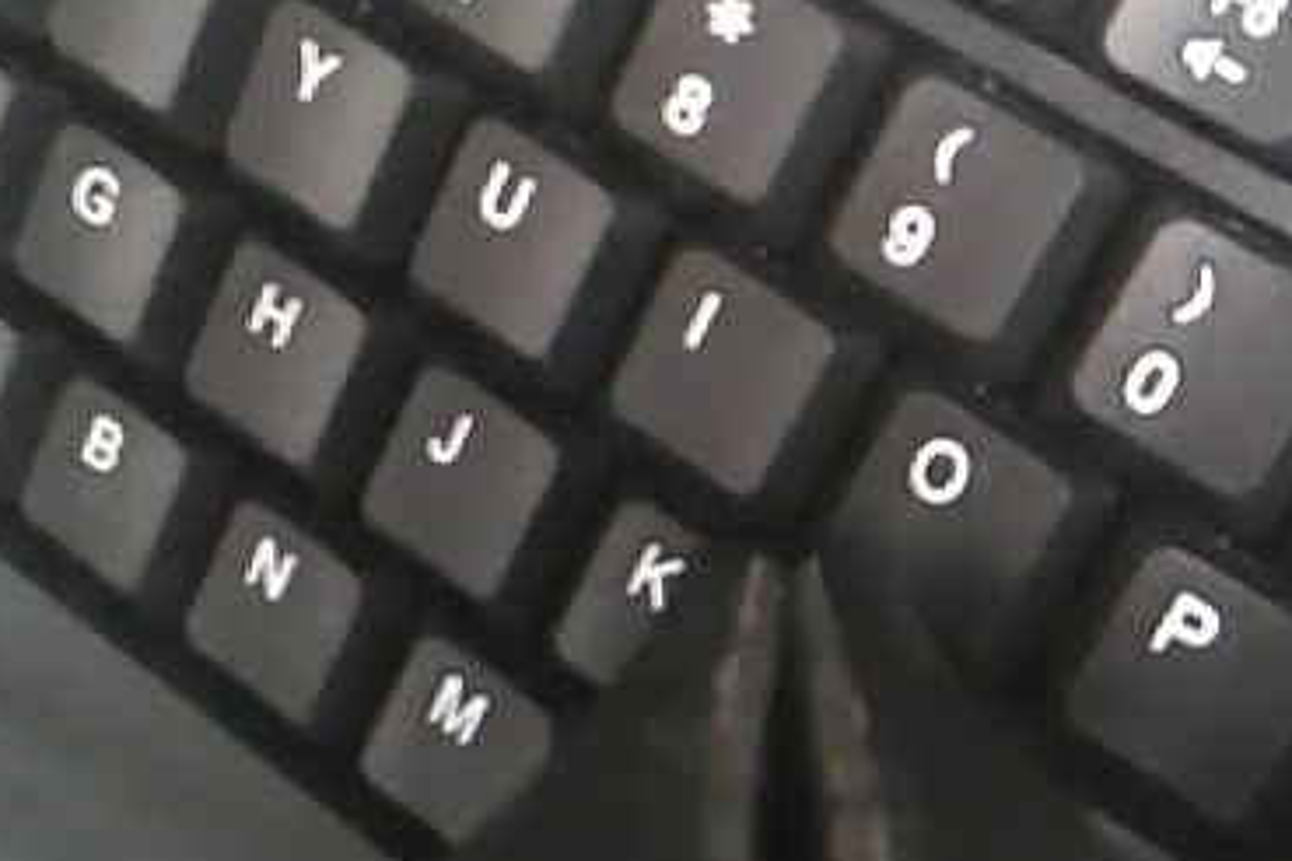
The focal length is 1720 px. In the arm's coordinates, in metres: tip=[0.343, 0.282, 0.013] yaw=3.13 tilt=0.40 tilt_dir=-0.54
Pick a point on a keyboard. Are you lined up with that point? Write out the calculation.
Keyboard: pixel (397, 82)
Going straight down, the gripper lands at: (811, 735)
Offset right in the picture ≈ -0.035 m
Offset up in the picture ≈ 0.046 m
Picture right, in the arm's axes = (cos(yaw), sin(yaw)) = (cos(3.13), sin(3.13)) = (-1.000, 0.012)
Picture up, in the arm's axes = (-sin(yaw), cos(yaw)) = (-0.012, -1.000)
Move = offset right · picture right + offset up · picture up = -0.035 · (-1.000, 0.012) + 0.046 · (-0.012, -1.000) = (0.034, -0.046) m
Goal = tip + move = (0.343, 0.282) + (0.034, -0.046) = (0.377, 0.236) m
Distance to move = √(0.034² + (-0.046)²) = 0.057 m
Lined up (within 0.02 m)? 0.057 ≥ 0.02, so no
